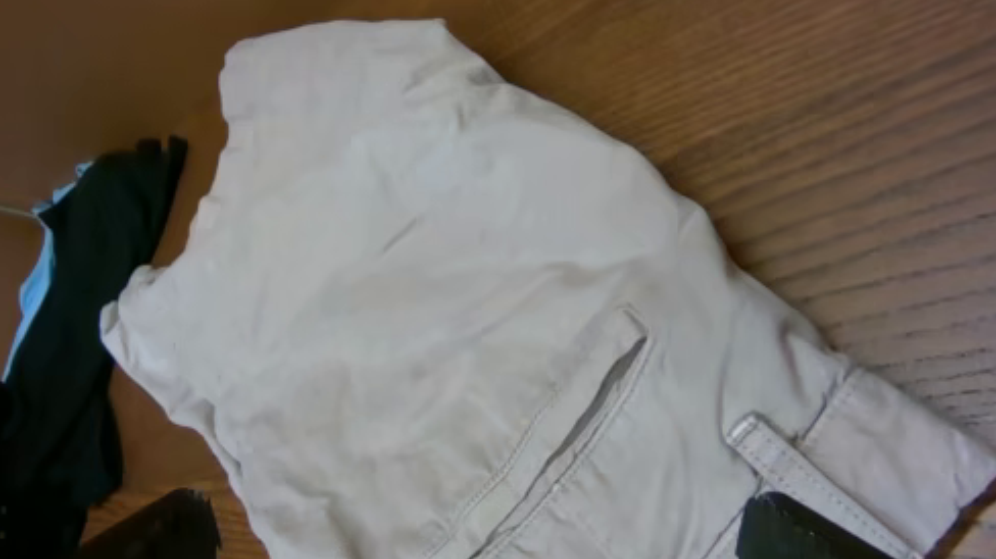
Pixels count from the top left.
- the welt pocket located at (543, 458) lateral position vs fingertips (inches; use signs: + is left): -1
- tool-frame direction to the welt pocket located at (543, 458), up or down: down
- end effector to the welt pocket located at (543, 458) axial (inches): 5
